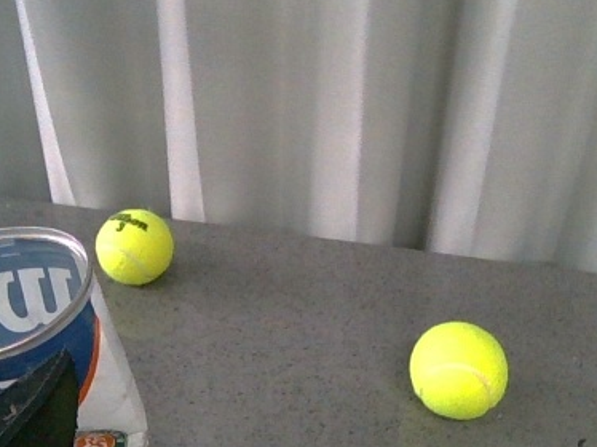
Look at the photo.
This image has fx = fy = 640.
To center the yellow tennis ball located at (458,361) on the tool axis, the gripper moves 11.2 cm to the right and 22.3 cm down.
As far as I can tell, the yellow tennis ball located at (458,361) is 43.0 cm from the camera.
